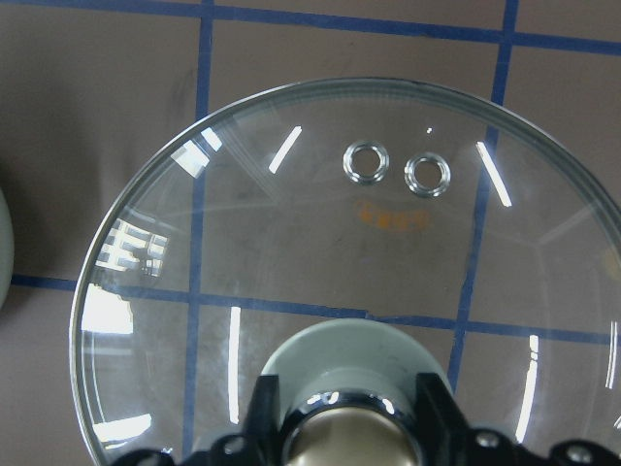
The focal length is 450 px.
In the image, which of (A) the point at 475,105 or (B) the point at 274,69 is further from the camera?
(B) the point at 274,69

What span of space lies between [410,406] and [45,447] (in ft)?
1.444

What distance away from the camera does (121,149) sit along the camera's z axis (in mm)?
375

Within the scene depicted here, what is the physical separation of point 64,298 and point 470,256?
1.170 feet

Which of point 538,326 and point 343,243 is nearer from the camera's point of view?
point 343,243

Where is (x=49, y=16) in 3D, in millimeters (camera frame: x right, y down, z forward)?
(-214, -171, 357)

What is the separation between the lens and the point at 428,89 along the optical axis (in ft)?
0.625

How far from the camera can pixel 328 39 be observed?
353mm

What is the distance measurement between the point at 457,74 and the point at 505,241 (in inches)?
5.38

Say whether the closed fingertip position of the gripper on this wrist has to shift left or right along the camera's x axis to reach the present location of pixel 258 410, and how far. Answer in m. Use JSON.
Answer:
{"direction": "left", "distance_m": 0.027}

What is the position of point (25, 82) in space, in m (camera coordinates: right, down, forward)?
(-0.239, -0.122, 0.367)

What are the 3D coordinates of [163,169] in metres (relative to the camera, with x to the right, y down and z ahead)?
(-0.068, -0.027, 0.198)

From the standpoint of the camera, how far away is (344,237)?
0.343m

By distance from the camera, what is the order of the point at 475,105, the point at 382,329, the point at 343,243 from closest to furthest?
the point at 382,329 < the point at 475,105 < the point at 343,243

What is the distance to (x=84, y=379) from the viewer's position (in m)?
0.200

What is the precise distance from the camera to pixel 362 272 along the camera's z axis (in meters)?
0.363

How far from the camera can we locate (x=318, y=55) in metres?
0.356

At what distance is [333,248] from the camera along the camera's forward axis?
349 millimetres

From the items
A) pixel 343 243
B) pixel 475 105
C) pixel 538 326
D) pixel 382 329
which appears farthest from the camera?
pixel 538 326

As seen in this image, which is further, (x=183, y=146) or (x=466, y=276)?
(x=466, y=276)

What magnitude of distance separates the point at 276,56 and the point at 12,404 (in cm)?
40.4

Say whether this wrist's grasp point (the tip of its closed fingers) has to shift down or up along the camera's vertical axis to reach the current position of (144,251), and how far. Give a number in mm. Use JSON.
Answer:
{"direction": "up", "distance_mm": 49}

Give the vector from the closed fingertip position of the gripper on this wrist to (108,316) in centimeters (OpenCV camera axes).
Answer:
(-11.0, -1.9, 5.4)

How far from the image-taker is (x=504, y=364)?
0.380 metres

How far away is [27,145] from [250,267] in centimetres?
21.8

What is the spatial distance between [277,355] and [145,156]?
0.276 meters

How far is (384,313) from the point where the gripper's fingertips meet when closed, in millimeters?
227
